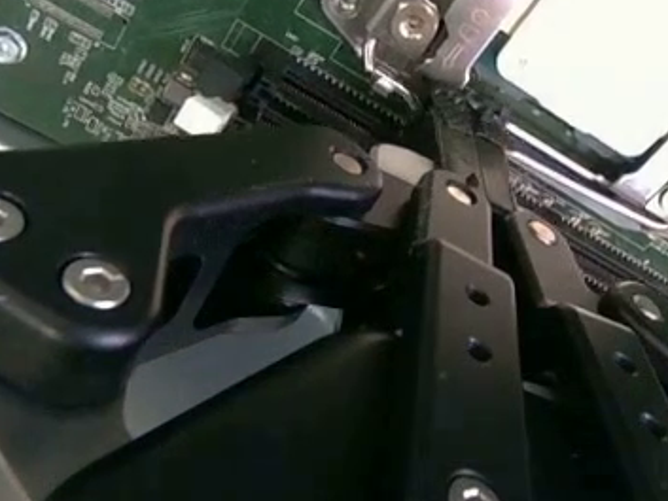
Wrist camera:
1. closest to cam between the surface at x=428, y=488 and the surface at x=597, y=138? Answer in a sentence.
Pretty sure it's the surface at x=428, y=488.
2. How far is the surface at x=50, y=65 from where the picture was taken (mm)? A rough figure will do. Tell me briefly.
Depth: 156 mm.
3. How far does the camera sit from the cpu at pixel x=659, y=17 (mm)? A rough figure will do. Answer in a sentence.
The cpu at pixel x=659, y=17 sits about 129 mm away.
